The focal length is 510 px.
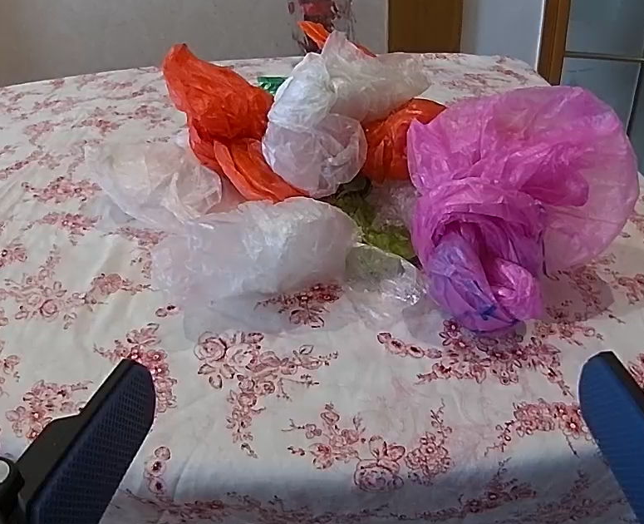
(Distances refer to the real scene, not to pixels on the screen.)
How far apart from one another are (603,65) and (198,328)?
1571 mm

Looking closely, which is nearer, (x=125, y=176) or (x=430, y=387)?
(x=430, y=387)

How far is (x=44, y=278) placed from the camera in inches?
12.19

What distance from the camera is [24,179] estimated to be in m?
0.42

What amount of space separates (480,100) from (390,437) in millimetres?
199

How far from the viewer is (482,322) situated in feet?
0.80

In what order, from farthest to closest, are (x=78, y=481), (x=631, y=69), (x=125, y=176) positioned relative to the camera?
(x=631, y=69)
(x=125, y=176)
(x=78, y=481)

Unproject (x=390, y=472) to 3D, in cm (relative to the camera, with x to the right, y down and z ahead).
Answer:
(2.7, 9.0, 20.4)

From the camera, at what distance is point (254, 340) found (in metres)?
0.27

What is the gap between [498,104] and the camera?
0.28 metres

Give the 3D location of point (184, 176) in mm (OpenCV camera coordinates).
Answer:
(-103, -61, 367)

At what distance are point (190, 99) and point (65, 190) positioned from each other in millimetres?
147

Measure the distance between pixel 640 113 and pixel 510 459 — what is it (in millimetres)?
1695

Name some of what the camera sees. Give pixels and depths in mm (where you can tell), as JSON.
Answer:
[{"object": "clear bag", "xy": [263, 251]}, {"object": "orange bag", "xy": [222, 114], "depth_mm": 354}, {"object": "pink bag", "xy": [521, 197], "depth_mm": 237}, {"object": "white bag", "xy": [326, 131], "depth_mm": 311}]

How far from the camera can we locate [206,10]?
999 mm

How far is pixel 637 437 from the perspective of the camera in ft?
0.26

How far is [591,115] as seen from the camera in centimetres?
26.2

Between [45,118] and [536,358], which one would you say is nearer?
[536,358]
